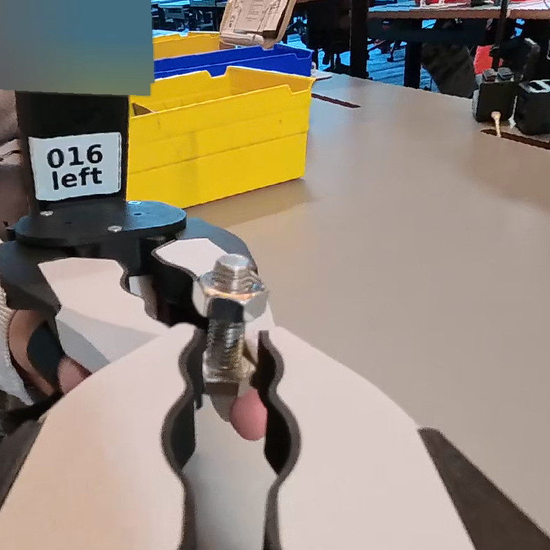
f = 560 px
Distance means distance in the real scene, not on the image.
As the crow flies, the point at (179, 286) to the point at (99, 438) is 11.7cm.
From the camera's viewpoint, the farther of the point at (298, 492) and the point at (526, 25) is the point at (526, 25).
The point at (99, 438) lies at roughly 8.7cm from the camera.
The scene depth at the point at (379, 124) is 89.7cm.
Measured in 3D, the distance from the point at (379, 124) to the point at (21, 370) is 72.7cm.
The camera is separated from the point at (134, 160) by 55.8cm.
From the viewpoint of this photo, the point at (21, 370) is 28.5cm away.
